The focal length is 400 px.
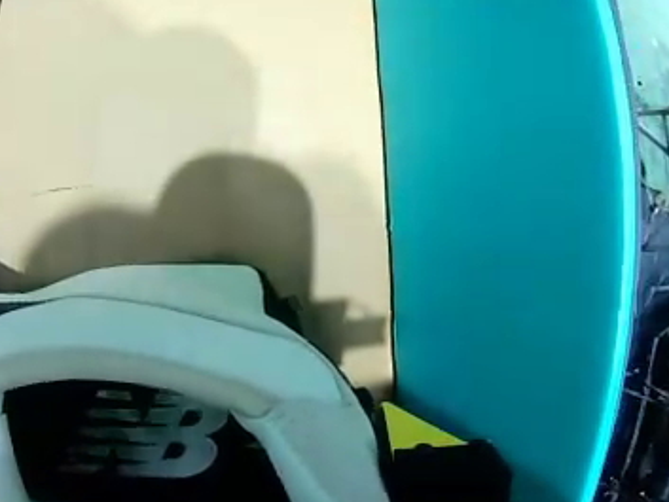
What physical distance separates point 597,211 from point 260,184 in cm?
14.3

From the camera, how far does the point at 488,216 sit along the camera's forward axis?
13.0cm

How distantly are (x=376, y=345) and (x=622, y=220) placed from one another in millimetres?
151

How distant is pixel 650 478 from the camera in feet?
4.606

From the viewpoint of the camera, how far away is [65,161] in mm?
154

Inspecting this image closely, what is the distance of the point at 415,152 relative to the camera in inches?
6.75

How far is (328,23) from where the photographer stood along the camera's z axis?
0.184 m

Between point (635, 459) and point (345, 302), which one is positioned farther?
point (635, 459)

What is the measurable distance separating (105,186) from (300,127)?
9.7cm

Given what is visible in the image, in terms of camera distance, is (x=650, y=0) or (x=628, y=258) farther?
(x=650, y=0)

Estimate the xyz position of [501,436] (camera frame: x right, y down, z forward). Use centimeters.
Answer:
(6.1, 6.8, 12.8)

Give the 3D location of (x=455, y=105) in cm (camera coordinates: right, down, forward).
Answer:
(4.5, -5.5, 13.9)

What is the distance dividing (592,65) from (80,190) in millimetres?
200

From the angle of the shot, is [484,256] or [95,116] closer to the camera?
[484,256]

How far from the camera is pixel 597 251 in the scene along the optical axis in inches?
3.43

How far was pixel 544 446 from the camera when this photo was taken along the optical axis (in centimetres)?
10.6

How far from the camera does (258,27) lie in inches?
6.85
